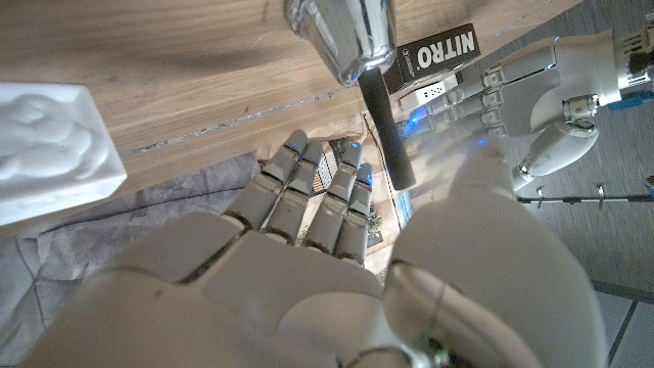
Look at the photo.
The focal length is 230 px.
[request] What distance is there between point x=588, y=76 and point x=366, y=157 in cm?
[reply] From point x=588, y=76 to point x=366, y=157 it is 46.8 centimetres.
[request] In terms of distance to the camera, which is greater: point x=599, y=286 or point x=337, y=99?
[reply] Comparing point x=337, y=99 and point x=599, y=286, the more distant object is point x=599, y=286.
[request] Quick one: depth of point x=588, y=76 in cm?
[reply] Measured from the camera, point x=588, y=76 is 21.4 centimetres away.
[request] If I'm looking through this camera, how far away is point x=207, y=185 in cm?
[reply] From the lens, point x=207, y=185 is about 51.3 centimetres away.
[request] Point x=102, y=257 or point x=366, y=157: which one is farther away from the camera?
[reply] Out of point x=102, y=257 and point x=366, y=157, the one further from the camera is point x=366, y=157.
